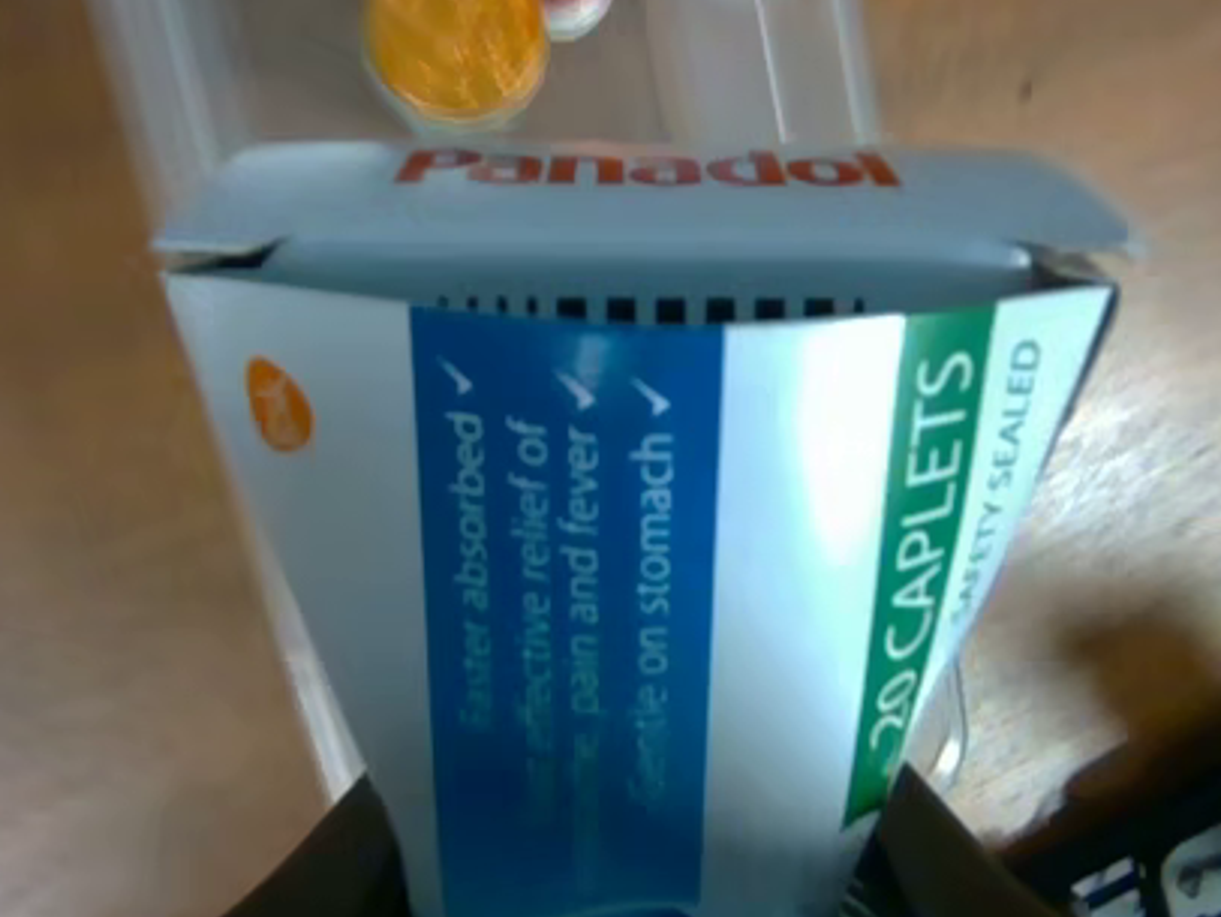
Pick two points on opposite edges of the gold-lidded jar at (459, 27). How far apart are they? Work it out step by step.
Physical span: about 4.0 cm
Endpoints: (365, 27), (542, 27)
Span in pixels = 542 - 365 = 177 px
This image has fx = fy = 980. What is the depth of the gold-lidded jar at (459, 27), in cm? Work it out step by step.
Depth = focal length * physical span / span in pixels = 980 * 4.0 / 177 = 22.1 cm
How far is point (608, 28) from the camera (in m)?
0.283
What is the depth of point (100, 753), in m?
0.273
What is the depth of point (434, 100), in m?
0.223
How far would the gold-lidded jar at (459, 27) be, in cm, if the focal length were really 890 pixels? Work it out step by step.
Depth = focal length * physical span / span in pixels = 890 * 4.0 / 177 = 20.1 cm
